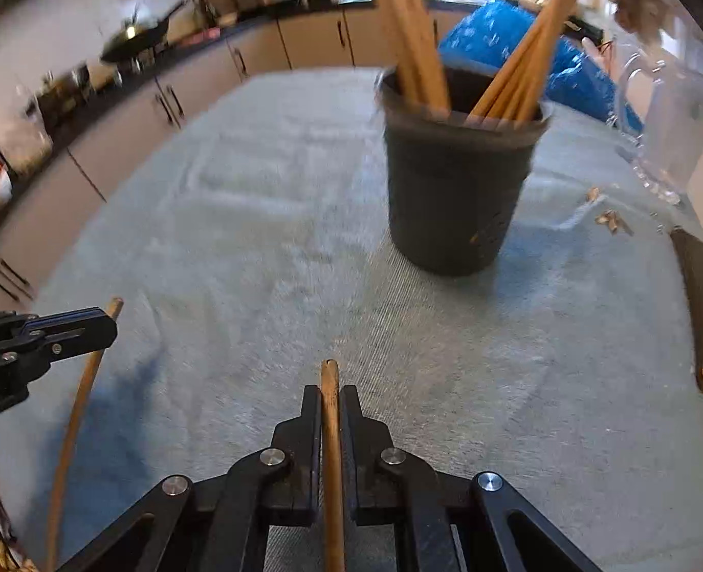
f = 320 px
**Question:** Work out how far the point at (356, 159) is from the camera's viewpoint. A rough figure will do. Use a full sentence.
**Answer:** Relative to the camera, the point at (356, 159) sits at a depth of 258mm.

**Question:** the depth at the dark round holder at (459, 184)? A rough figure will do. Use a full sentence.
**Answer:** From where the picture was taken, the dark round holder at (459, 184) is about 131mm away.

**Question:** what depth is the point at (515, 152) at
A rough figure will do. Use a full sentence.
**Answer:** Seen from the camera, the point at (515, 152) lies at a depth of 114mm.

**Question:** How far away from the viewer does the point at (388, 560) sit? A rough figure will do. Use a full sentence.
**Answer:** The point at (388, 560) is at a depth of 100mm.

